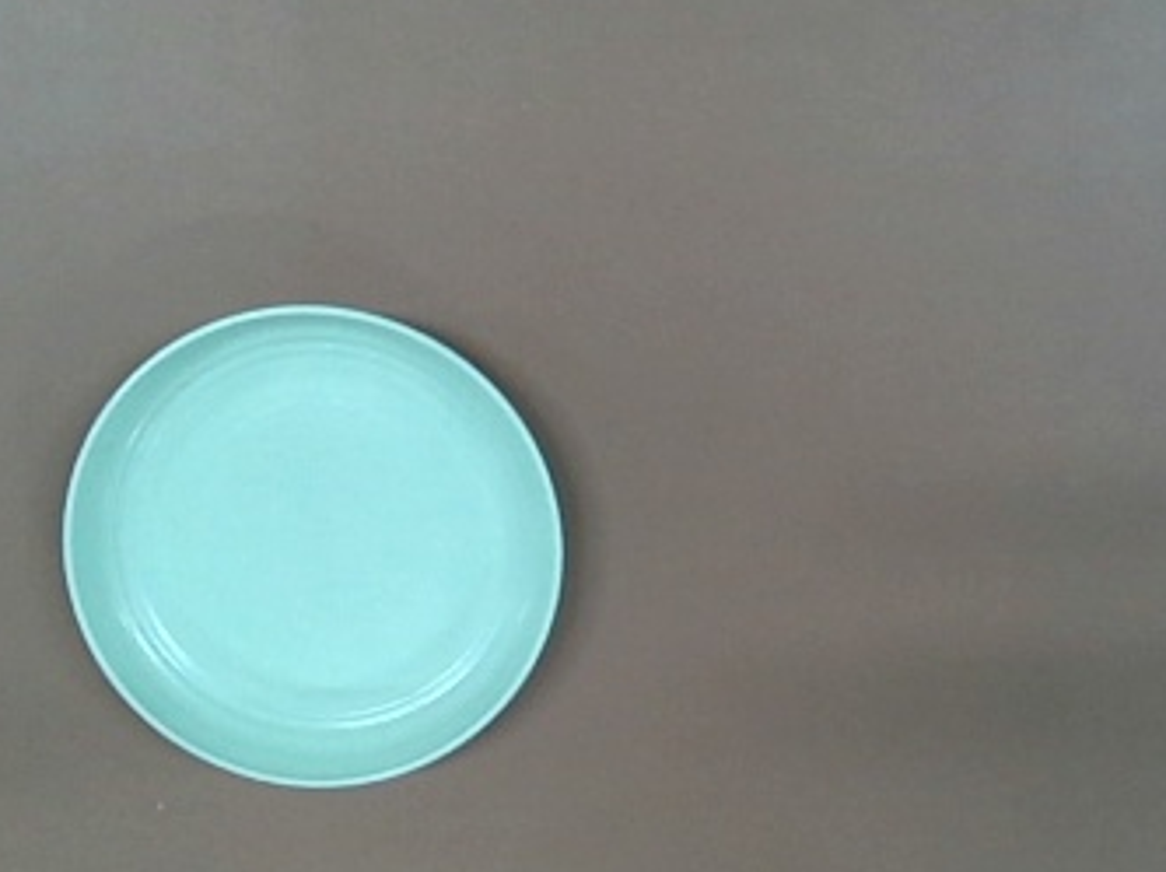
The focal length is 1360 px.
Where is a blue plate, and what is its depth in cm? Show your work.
Pixel: (313, 509)
Edge pixels: (64, 548), (561, 548)
Span in pixels = 561 - 64 = 497 px
Physical span ≈ 19.9 cm
Distance = focal length * physical span / span in pixels = 1360 * 19.9 / 497 = 54.5 cm
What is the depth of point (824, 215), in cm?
53.8
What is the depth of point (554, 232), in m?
0.540
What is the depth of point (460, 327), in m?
0.548
